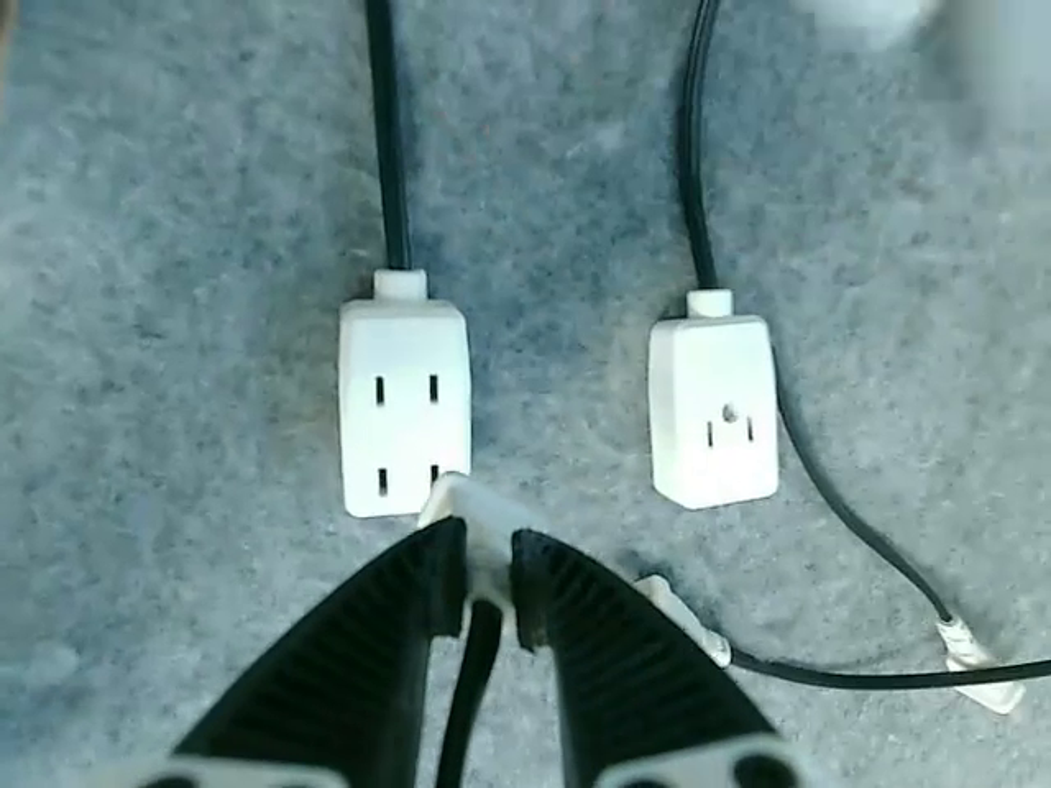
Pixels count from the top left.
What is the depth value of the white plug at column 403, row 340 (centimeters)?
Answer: ~16.3 centimeters
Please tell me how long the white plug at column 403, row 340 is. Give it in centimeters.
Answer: ~5.6 centimeters
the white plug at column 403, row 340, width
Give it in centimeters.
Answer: ~2.9 centimeters
